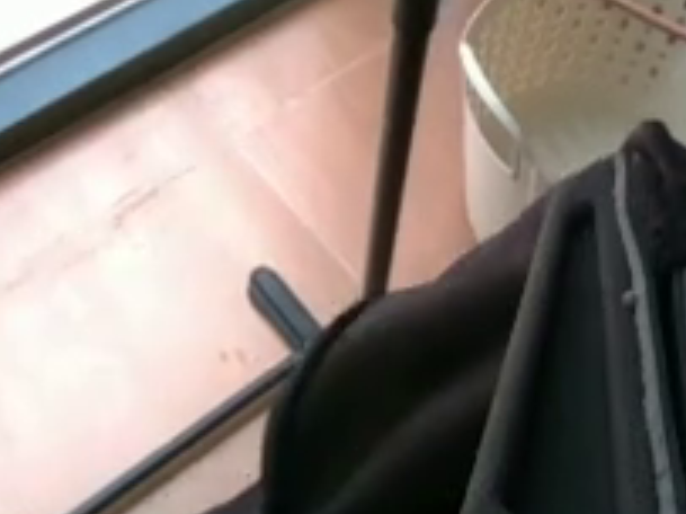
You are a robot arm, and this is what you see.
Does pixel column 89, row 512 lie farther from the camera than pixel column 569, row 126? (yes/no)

No.

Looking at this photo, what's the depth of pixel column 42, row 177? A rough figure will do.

1.4 m.

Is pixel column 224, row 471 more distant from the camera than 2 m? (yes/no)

No.

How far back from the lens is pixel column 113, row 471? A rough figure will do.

1.2 m.

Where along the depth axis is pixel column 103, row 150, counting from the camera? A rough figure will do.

1.4 m.

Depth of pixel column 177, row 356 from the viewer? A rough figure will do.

1.3 m.

